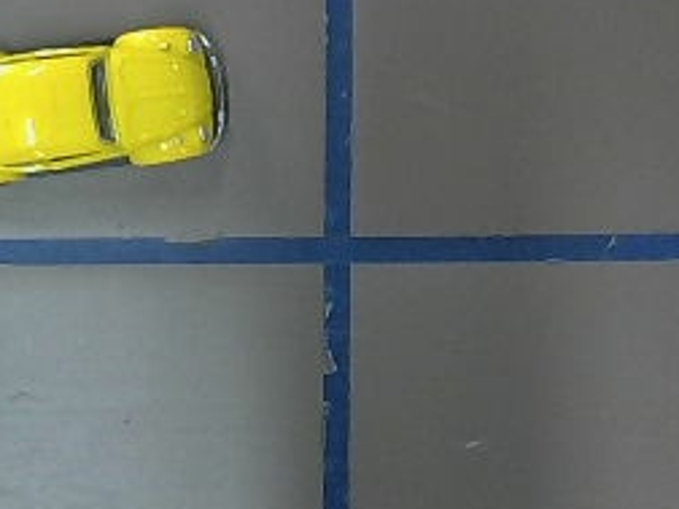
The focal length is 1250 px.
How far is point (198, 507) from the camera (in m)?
0.475
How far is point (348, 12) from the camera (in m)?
0.457
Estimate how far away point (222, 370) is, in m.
0.470
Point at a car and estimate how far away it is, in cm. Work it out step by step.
Location: (141, 98)
Edges: (60, 47), (75, 167)
Size in the image = √((75 - 60)² + (167 - 47)²) = 121 px
True size ≈ 4.2 cm
Distance = focal length · true size / size in the image = 1250 · 4.2 / 121 = 43.4 cm
